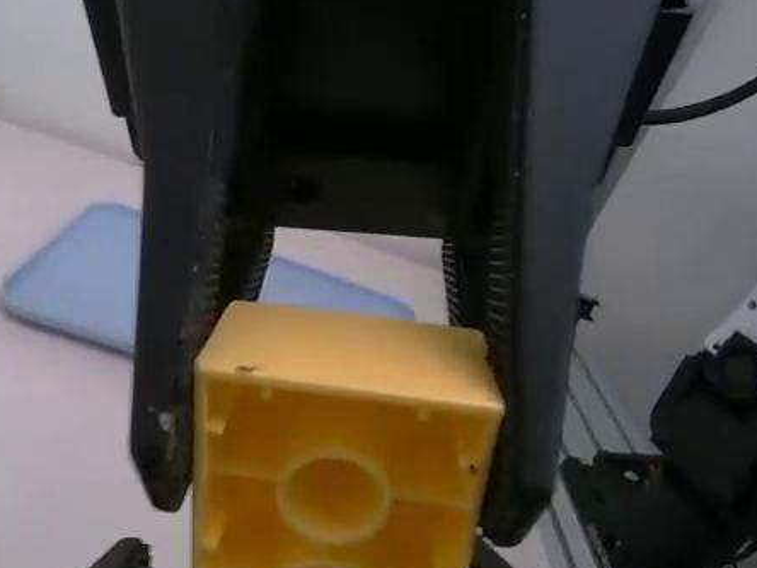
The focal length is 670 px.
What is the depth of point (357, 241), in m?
0.90
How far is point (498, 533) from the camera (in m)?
0.07
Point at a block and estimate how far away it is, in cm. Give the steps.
Location: (348, 427)
Opposite edges: (195, 490), (472, 530)
Size in the image = √((472 − 195)² + (530 − 490)²) = 280 px
Physical size ≈ 3.1 cm
Depth = focal length × physical size / size in the image = 670 × 3.1 / 280 = 7.4 cm
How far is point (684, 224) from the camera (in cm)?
90.4
